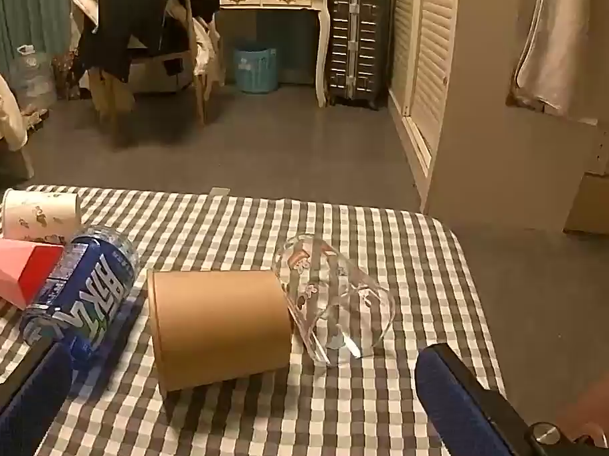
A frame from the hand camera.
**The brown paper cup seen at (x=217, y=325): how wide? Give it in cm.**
My estimate is 8.7 centimetres.

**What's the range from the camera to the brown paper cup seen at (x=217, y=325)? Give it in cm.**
It's about 24.7 centimetres away.

